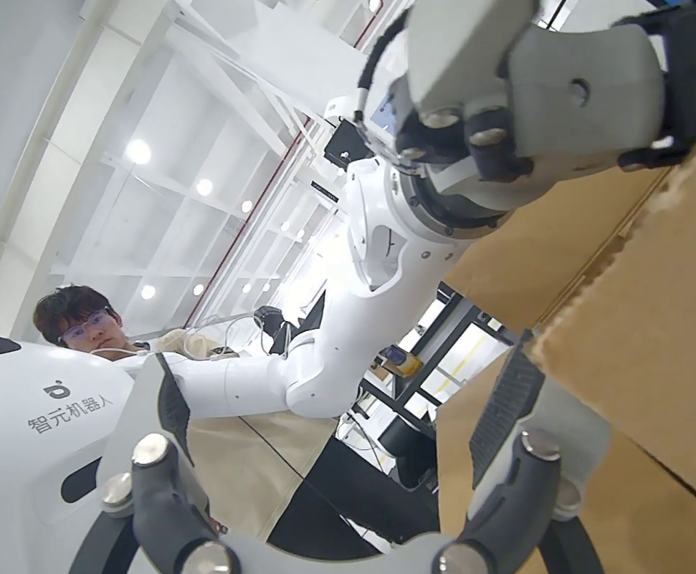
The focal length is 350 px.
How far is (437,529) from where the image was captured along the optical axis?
0.855 meters

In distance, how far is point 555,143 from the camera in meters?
0.112

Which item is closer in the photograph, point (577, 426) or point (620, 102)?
point (577, 426)

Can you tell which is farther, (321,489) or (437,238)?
(321,489)

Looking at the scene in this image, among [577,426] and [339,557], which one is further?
[339,557]

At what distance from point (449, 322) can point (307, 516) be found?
24.54 inches

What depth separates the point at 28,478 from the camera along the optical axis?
0.238m

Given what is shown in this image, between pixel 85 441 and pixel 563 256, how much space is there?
500 millimetres

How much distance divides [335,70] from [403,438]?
3.878 meters

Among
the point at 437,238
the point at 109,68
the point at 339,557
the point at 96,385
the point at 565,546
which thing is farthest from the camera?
the point at 109,68

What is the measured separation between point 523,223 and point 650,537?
335mm

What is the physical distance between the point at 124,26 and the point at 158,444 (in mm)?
4466

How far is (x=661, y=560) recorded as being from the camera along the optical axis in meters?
0.116

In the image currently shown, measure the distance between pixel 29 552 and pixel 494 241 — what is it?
50.9 cm

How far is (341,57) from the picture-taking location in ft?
12.643

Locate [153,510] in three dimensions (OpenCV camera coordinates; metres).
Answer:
(-0.039, 0.045, 0.064)

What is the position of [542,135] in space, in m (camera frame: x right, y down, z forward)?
(0.061, -0.047, 0.111)

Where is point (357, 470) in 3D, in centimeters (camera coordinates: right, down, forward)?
(1.9, 50.8, 89.7)

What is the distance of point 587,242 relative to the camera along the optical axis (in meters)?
0.366

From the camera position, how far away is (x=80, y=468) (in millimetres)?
270

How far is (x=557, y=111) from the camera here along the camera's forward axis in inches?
4.34

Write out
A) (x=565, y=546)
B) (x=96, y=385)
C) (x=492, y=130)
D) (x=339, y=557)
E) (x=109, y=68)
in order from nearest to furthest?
(x=565, y=546) < (x=492, y=130) < (x=96, y=385) < (x=339, y=557) < (x=109, y=68)

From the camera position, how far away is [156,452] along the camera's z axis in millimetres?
74
